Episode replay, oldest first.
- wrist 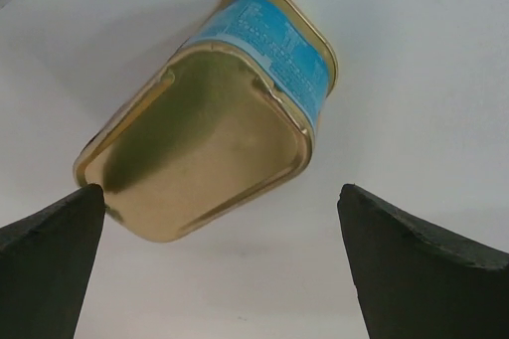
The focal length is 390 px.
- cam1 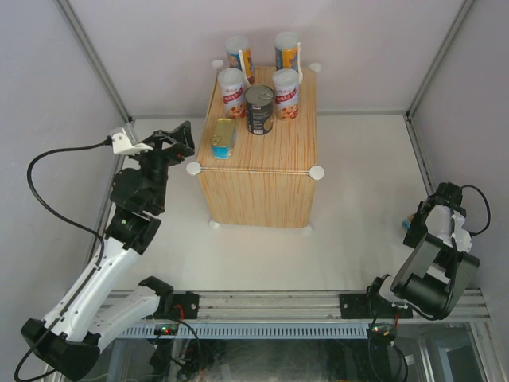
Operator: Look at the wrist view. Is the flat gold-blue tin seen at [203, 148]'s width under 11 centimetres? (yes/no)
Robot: yes
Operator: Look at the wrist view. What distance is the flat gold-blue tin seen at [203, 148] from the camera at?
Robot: 12.5 centimetres
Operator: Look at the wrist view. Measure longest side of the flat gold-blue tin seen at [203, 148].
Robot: 10.8 centimetres
